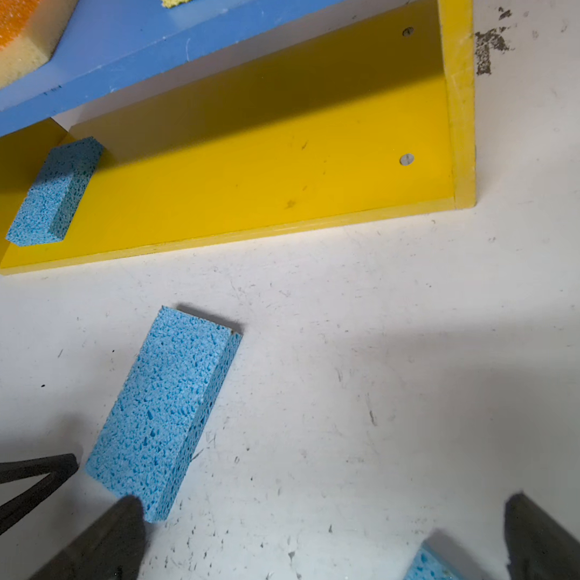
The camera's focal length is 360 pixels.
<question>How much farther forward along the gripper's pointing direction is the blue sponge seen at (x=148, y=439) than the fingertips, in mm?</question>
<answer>About 118 mm along the axis.</answer>
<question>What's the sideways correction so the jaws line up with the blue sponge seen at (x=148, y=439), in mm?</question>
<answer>It's 120 mm left.</answer>
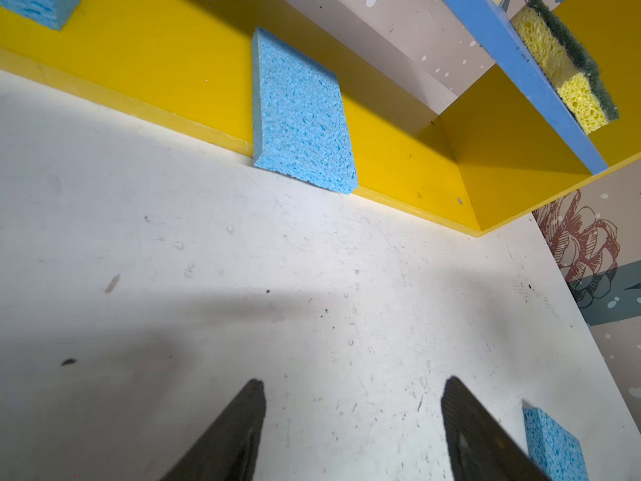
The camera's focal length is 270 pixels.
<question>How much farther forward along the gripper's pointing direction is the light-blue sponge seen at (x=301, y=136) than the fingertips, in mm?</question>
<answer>About 136 mm along the axis.</answer>
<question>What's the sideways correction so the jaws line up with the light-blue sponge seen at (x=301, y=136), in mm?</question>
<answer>It's 35 mm left.</answer>
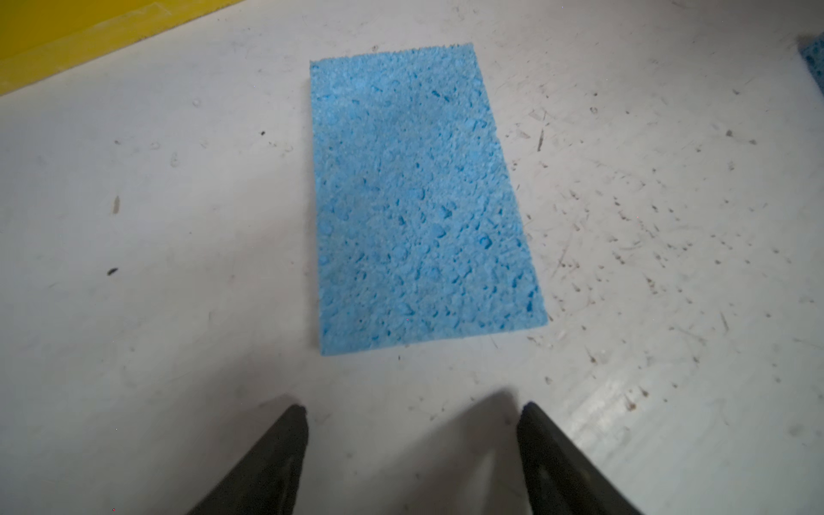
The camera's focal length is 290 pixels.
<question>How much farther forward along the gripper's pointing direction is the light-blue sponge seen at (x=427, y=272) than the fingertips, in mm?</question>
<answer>About 25 mm along the axis.</answer>
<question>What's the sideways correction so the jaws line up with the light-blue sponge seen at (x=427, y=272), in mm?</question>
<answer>It's 6 mm right.</answer>
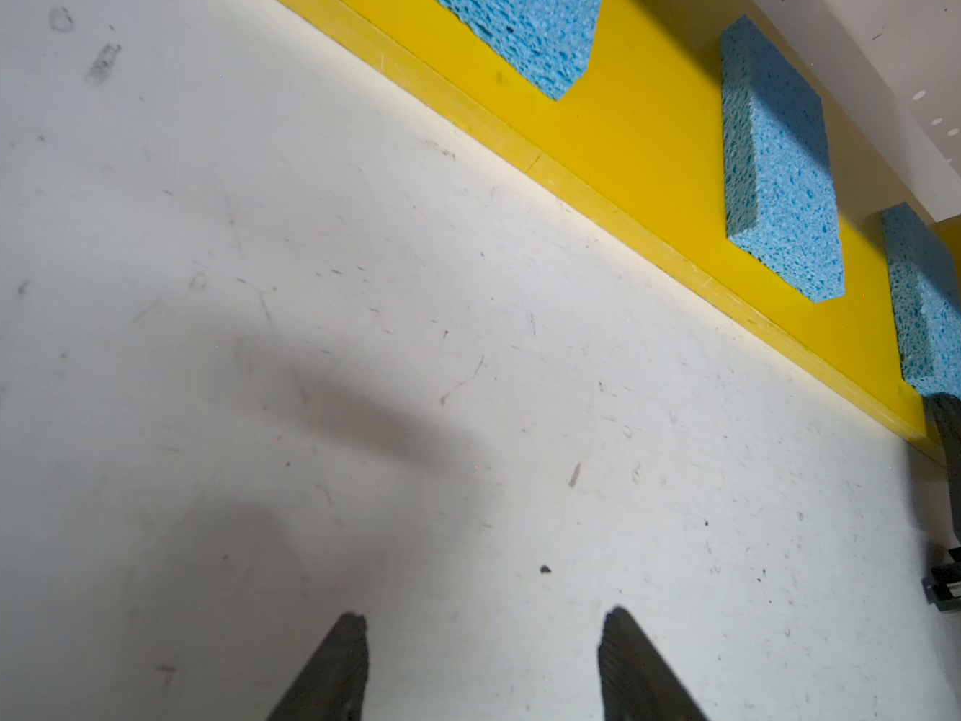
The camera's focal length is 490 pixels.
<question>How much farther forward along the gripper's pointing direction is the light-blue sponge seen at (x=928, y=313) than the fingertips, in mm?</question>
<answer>About 213 mm along the axis.</answer>
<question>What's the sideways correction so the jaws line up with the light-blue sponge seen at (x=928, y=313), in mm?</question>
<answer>It's 275 mm right.</answer>
